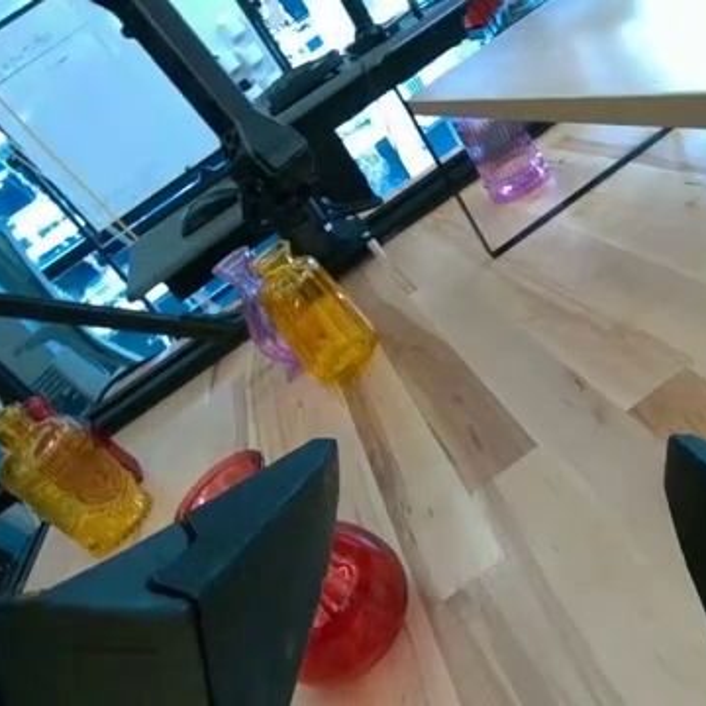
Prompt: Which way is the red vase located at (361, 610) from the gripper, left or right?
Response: left

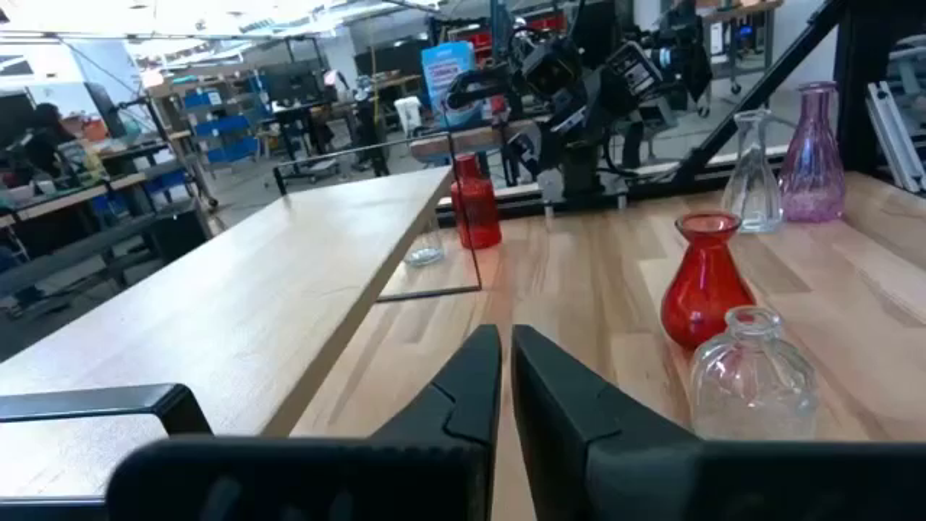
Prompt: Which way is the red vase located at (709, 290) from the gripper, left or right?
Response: right

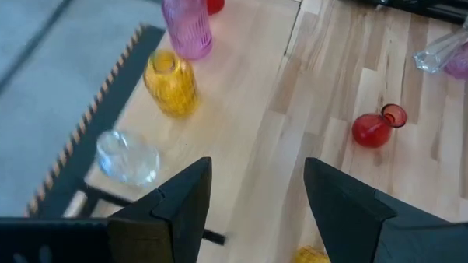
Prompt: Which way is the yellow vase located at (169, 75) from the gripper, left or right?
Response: left

